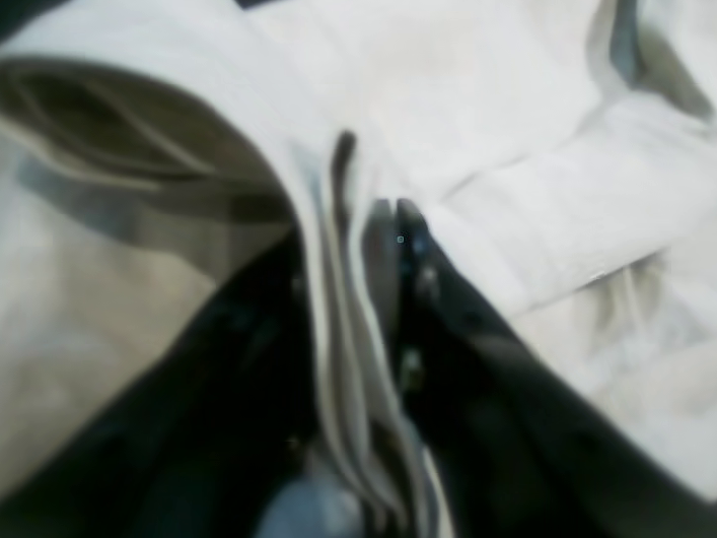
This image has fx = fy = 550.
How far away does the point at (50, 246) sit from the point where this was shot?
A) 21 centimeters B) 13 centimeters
B) 13 centimeters

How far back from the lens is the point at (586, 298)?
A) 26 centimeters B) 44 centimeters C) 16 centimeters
C) 16 centimeters

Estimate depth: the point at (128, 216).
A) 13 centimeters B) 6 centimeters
A) 13 centimeters

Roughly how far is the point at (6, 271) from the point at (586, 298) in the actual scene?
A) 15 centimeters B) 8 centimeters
A) 15 centimeters

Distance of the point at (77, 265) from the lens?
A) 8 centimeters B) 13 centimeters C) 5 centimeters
B) 13 centimeters

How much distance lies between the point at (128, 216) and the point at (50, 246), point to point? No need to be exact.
2 centimeters

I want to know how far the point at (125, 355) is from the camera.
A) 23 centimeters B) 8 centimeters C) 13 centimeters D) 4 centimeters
C) 13 centimeters

